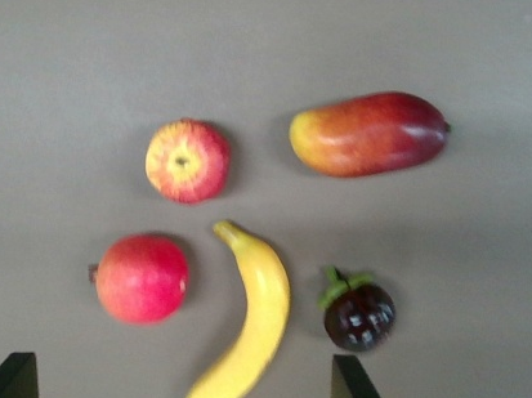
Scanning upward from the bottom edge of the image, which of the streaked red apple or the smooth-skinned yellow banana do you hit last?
The streaked red apple
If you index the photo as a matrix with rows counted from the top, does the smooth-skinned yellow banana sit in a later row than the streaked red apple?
Yes
